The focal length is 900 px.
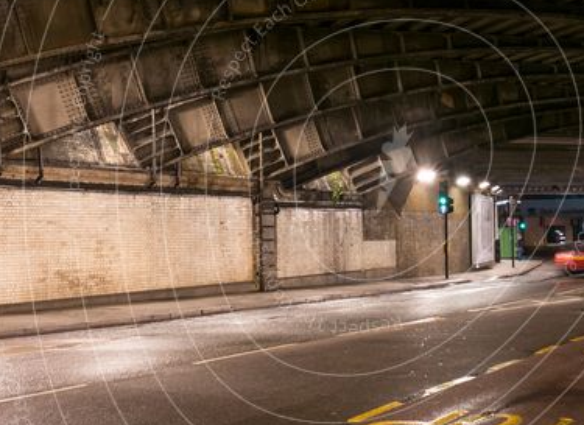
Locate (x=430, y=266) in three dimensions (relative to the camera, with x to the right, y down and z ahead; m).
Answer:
(6.32, 2.49, 40.58)

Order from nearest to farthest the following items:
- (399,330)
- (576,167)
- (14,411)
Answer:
(14,411) < (399,330) < (576,167)

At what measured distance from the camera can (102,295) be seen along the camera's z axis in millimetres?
25008

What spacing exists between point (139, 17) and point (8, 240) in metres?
6.28

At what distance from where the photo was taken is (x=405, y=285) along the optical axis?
33.5 m

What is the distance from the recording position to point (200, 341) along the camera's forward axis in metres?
16.9

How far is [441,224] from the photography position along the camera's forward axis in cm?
4108

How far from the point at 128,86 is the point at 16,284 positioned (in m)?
5.80

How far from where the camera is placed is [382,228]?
3775 centimetres

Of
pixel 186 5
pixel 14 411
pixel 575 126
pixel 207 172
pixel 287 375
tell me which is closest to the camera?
pixel 14 411

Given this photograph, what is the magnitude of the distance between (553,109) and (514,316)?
62.5 feet

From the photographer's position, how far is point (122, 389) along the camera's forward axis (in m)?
11.6

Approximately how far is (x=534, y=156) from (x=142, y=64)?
26368 mm

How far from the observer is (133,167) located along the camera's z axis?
83.9 feet

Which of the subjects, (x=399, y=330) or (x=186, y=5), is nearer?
(x=399, y=330)

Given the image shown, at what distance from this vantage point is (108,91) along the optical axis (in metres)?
24.0

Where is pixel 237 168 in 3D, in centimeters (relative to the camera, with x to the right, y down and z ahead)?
(-173, -142, 2964)

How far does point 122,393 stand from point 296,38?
16748 millimetres

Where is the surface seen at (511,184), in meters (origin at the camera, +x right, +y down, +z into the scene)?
(13.78, -1.76, 55.37)

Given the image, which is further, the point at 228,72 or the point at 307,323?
the point at 228,72

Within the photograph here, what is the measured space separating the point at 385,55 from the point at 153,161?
7362 mm

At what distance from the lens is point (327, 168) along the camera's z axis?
33.2 meters

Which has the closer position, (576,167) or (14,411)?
(14,411)
